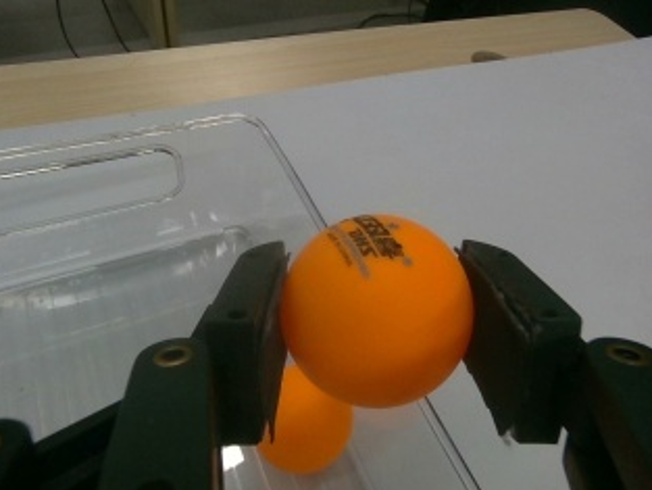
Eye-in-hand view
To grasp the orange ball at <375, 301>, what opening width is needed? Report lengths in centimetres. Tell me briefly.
I'd put it at 3.3 centimetres.

